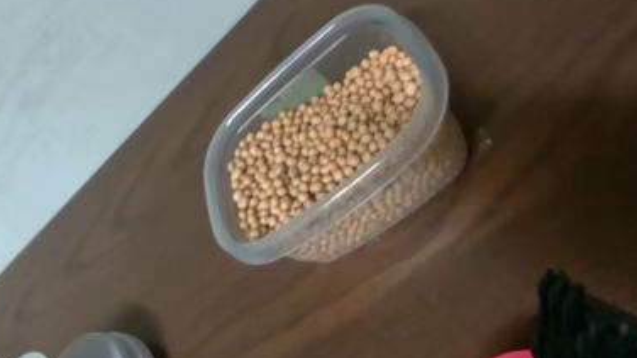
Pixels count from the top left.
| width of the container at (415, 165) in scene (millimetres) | 159 |
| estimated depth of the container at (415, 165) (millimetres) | 284 |
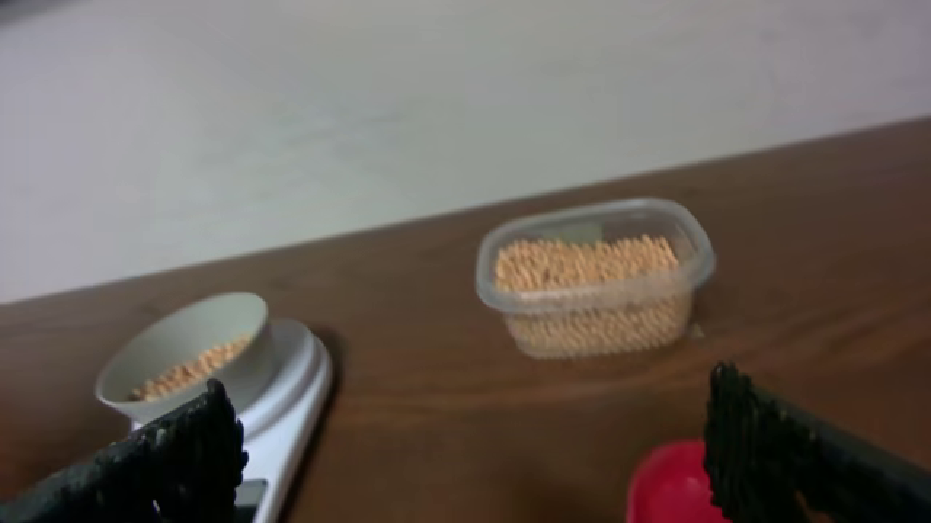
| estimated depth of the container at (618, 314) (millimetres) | 316 |
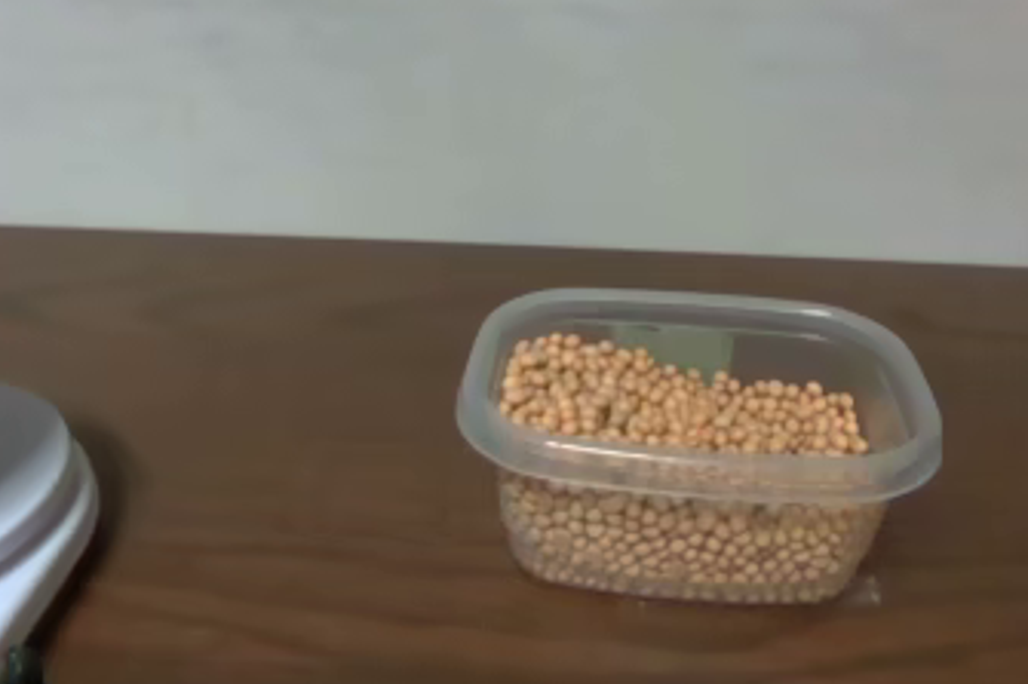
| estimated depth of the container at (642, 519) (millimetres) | 328 |
